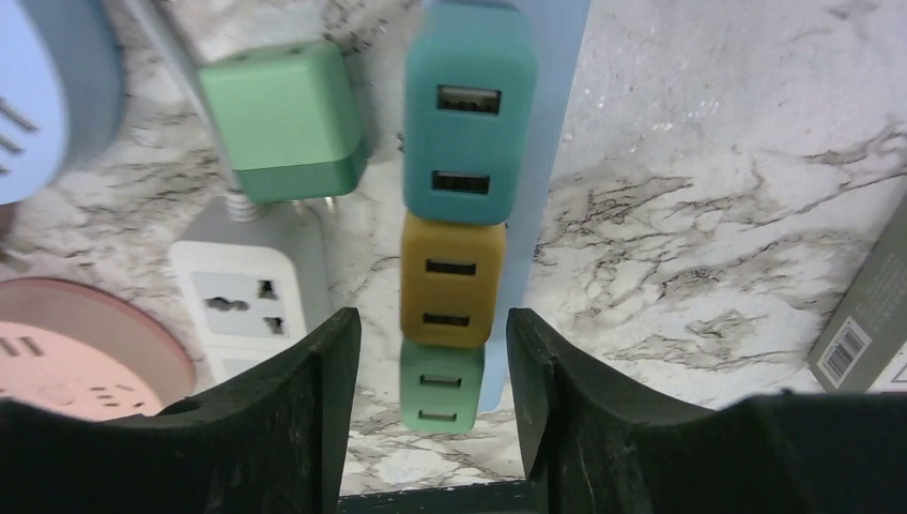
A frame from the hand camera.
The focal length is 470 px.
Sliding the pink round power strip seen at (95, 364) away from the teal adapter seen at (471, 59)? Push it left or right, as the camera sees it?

left

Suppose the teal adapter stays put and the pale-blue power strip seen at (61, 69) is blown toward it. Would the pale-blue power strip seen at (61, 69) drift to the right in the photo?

yes

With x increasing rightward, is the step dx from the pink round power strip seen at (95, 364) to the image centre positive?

yes

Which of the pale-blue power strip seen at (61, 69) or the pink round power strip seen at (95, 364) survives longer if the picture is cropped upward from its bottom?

the pale-blue power strip

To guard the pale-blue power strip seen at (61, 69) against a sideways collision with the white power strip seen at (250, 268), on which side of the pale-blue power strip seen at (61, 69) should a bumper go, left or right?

right

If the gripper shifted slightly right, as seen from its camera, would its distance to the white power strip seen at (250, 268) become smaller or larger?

larger

